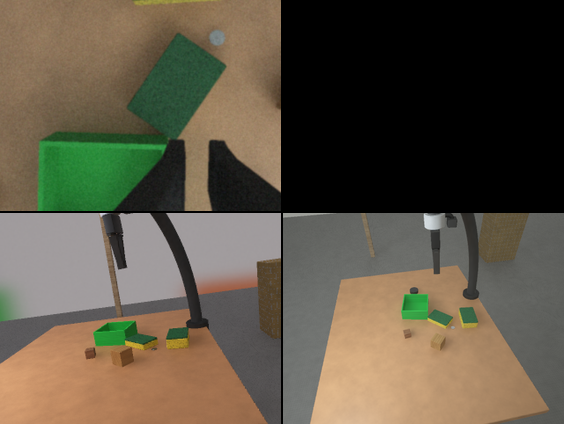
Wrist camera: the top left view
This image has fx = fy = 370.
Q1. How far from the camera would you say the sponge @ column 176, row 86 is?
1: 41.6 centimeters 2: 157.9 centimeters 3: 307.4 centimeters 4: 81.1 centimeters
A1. 1

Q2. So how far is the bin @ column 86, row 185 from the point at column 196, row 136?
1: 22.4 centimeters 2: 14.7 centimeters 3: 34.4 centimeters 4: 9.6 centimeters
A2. 2

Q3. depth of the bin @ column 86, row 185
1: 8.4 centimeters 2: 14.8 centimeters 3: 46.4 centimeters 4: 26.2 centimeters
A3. 3

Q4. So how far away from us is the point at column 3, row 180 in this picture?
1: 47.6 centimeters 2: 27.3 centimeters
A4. 1

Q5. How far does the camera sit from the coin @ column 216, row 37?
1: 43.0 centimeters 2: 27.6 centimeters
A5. 1

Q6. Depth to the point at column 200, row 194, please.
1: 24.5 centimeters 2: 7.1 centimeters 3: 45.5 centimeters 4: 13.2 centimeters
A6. 3

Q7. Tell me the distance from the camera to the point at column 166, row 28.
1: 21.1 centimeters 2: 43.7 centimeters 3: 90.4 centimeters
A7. 2

